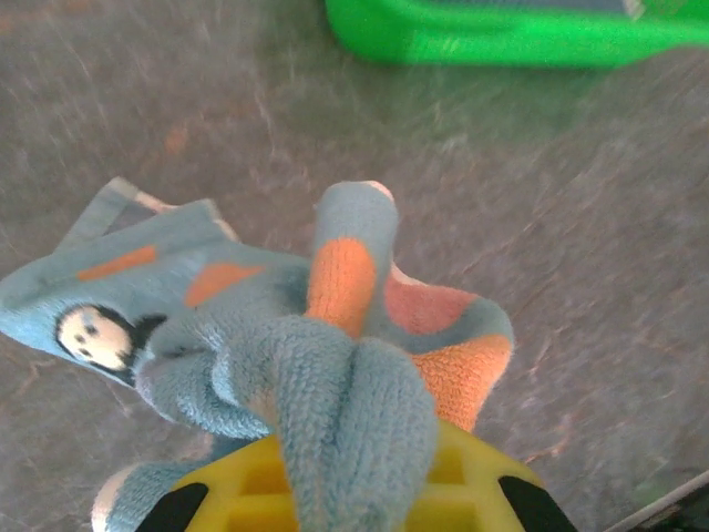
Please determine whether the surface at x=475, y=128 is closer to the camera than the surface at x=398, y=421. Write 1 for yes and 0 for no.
0
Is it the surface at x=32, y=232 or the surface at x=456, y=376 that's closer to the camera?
Should be the surface at x=456, y=376.
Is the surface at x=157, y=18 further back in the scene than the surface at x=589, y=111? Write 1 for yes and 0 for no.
0
